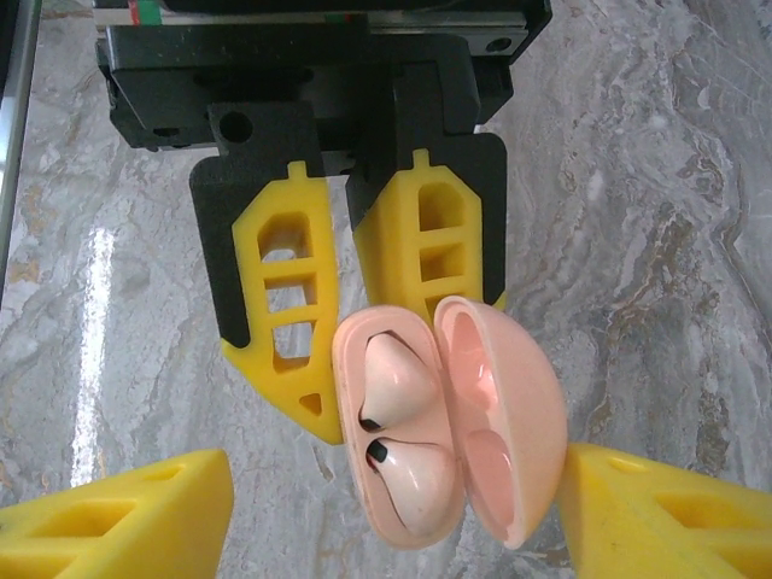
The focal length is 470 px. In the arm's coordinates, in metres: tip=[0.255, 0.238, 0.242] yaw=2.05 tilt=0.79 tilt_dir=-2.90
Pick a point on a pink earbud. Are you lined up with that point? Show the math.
Pink earbud: at (416, 471)
Going straight down, the gripper lands at: (392, 468)
Gap right in the image ≈ 0.003 m
Gap up in the image ≈ 0.000 m
Image right, in the arm's axes = (cos(yaw), sin(yaw)) = (cos(2.05), sin(2.05)) = (-0.461, 0.887)
Image up, in the arm's axes = (-sin(yaw), cos(yaw)) = (-0.887, -0.461)
Move = gap right * image right + gap up * image up = 0.003 * (-0.461, 0.887) + 0.000 * (-0.887, -0.461) = (-0.001, 0.003) m
New position = tip + move = (0.255, 0.238) + (-0.001, 0.003) = (0.254, 0.241) m
Length of the move = sqrt((-0.001)^2 + 0.003^2) = 0.003 m
Lined up (within 0.02 m)? 0.003 < 0.02, so yes
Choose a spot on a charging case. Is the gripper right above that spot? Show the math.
Charging case: at (499, 421)
Going straight down, the gripper lands at: (392, 468)
Gap right in the image ≈ 0.015 m
Gap up in the image ≈ 0.008 m
Image right, in the arm's axes = (cos(yaw), sin(yaw)) = (cos(2.05), sin(2.05)) = (-0.461, 0.887)
Image up, in the arm's axes = (-sin(yaw), cos(yaw)) = (-0.887, -0.461)
Move = gap right * image right + gap up * image up = 0.015 * (-0.461, 0.887) + 0.008 * (-0.887, -0.461) = (-0.014, 0.010) m
New position = tip + move = (0.255, 0.238) + (-0.014, 0.010) = (0.241, 0.248) m
Length of the move = sqrt((-0.014)^2 + 0.010^2) = 0.017 m
Lined up (within 0.02 m)? 0.017 < 0.02, so yes
